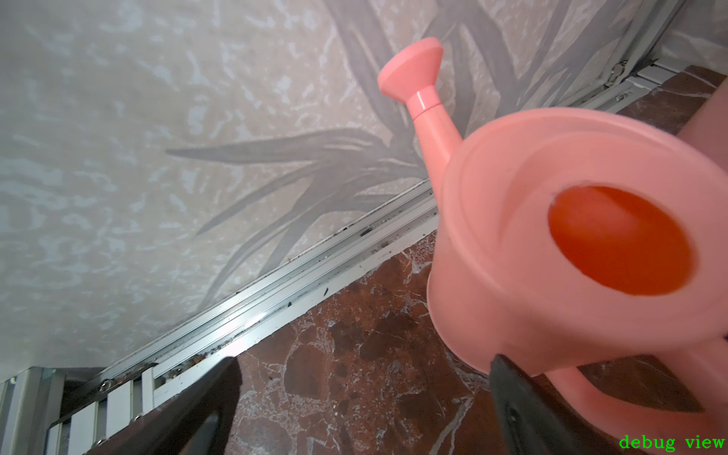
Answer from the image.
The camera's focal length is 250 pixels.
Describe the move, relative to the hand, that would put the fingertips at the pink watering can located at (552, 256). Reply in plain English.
About 6.1 centimeters to the right, 4.2 centimeters up and 0.7 centimeters forward.
